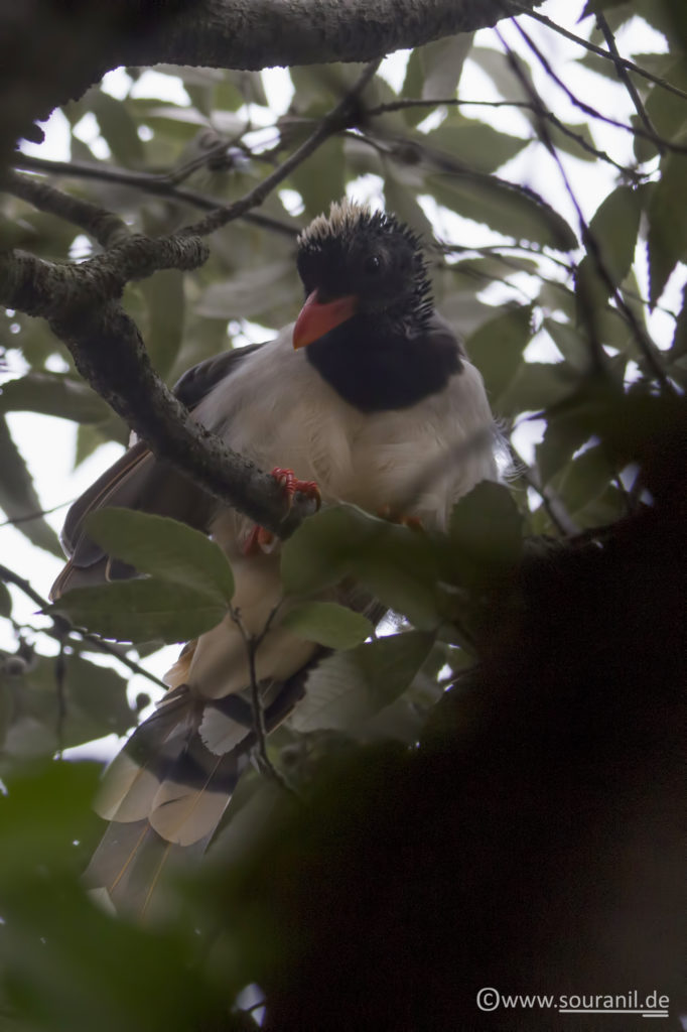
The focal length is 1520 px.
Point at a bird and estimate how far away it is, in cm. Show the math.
Pixel: (319, 445)
Opposite edges: (109, 895), (413, 234)
Apparent size = sqrt((413 - 109)^2 + (895 - 234)^2) = 728 px
Physical size: about 29.0 cm
Depth = focal length * physical size / apparent size = 1520 * 29.0 / 728 = 60.5 cm
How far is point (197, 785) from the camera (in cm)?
57.3
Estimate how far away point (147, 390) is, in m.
0.480
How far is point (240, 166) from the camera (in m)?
0.666
